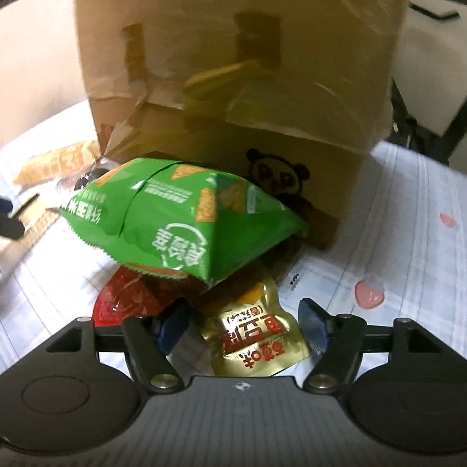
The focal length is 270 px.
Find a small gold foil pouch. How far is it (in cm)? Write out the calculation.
Location: (252, 336)
Opposite edges: (209, 346), (282, 309)
Span in the image = √((282 - 209)² + (346 - 309)²) = 82 px
Real span ≈ 4.3 cm
Depth = focal length · real span / span in the image = 270 · 4.3 / 82 = 14.2 cm
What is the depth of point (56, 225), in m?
0.225
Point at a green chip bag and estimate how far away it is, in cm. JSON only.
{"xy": [164, 218], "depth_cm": 11.7}
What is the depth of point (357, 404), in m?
0.046
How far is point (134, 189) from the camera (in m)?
0.130
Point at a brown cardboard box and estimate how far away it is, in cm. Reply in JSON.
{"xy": [272, 93], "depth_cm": 14.2}
